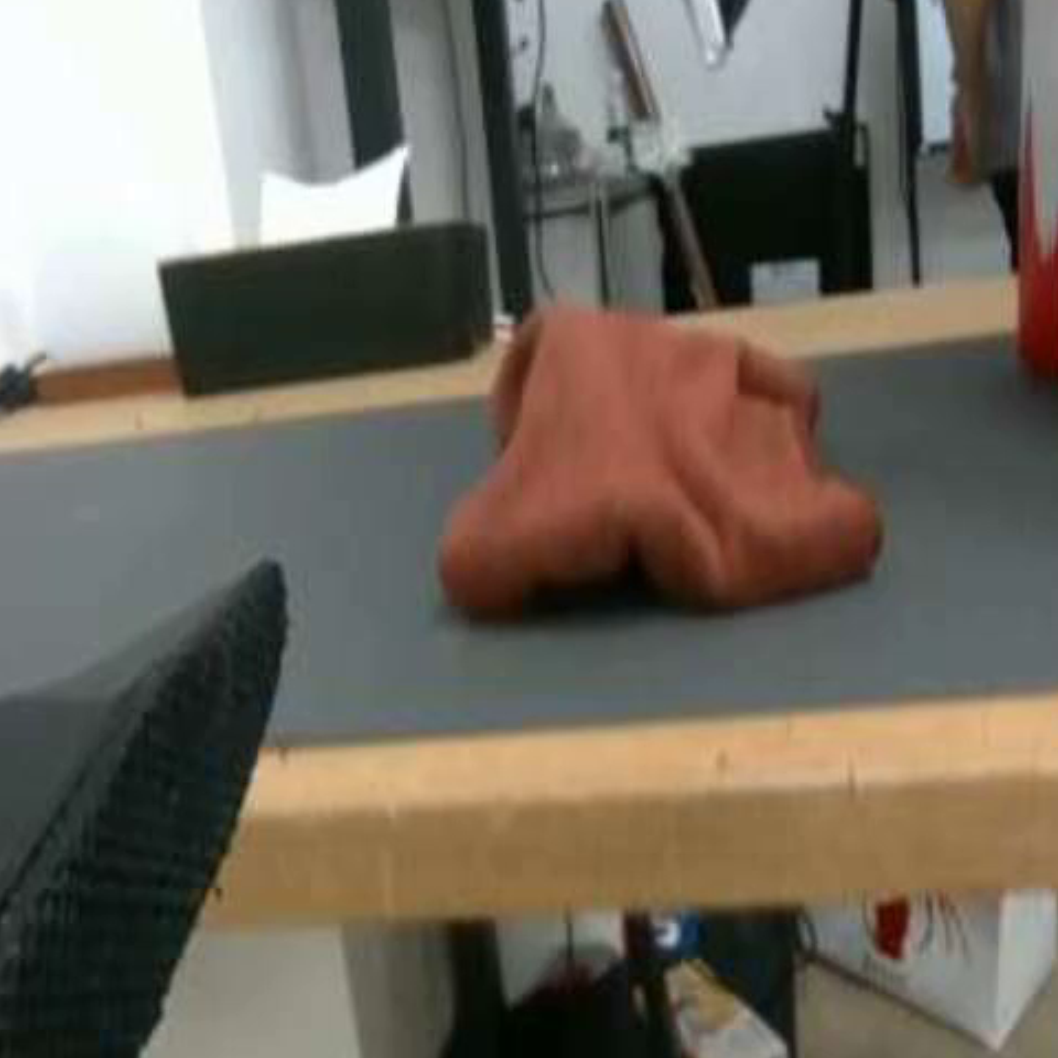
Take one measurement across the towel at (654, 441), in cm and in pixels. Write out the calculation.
Physical size ≈ 8.6 cm
Endpoints: (648, 315), (662, 593)
Size in the image = √((662 - 648)² + (593 - 315)²) = 278 px
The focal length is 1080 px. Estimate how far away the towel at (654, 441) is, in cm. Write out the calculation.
Depth = focal length × physical size / size in the image = 1080 × 8.6 / 278 = 33.4 cm
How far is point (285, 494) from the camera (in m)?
0.51
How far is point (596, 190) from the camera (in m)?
2.09
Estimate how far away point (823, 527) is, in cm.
31.2
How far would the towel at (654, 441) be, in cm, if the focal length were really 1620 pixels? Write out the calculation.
Depth = focal length × physical size / size in the image = 1620 × 8.6 / 278 = 50.1 cm
